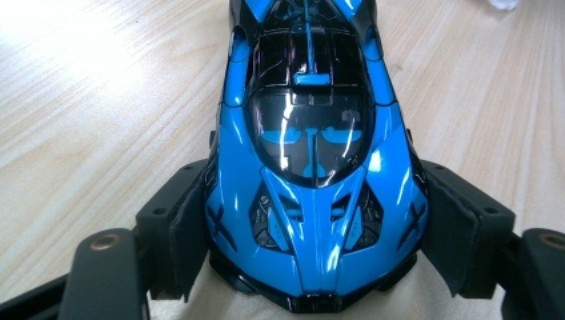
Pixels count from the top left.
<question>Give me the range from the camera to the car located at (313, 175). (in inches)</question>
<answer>3.5 in</answer>
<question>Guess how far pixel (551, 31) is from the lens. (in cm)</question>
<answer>16.2 cm</answer>
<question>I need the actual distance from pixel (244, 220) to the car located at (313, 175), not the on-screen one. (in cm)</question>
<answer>2.5 cm</answer>
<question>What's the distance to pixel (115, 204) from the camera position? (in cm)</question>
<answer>10.7 cm</answer>
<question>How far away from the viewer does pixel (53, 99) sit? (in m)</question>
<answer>0.133 m</answer>
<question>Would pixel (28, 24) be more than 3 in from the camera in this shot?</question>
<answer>yes</answer>
